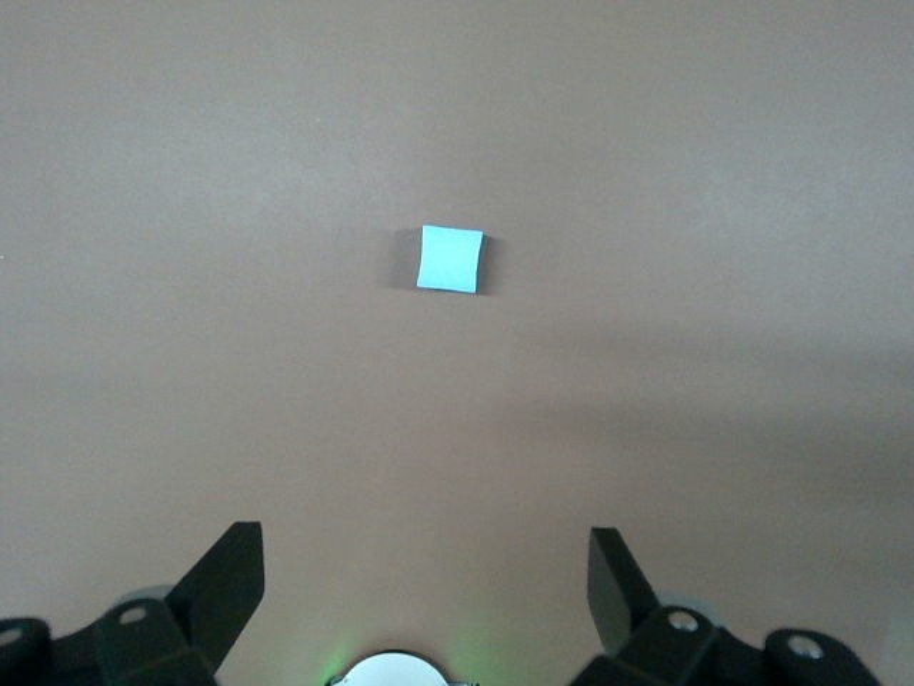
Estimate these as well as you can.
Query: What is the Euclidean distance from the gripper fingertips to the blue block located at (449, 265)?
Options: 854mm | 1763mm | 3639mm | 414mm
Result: 414mm
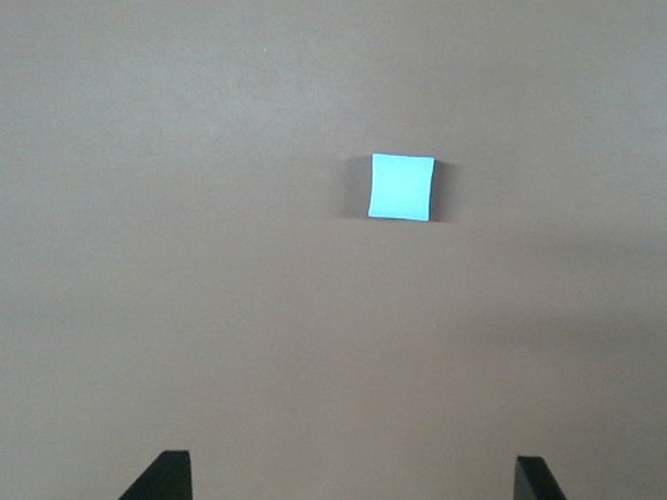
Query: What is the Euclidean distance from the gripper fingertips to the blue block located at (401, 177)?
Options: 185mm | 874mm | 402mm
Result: 402mm
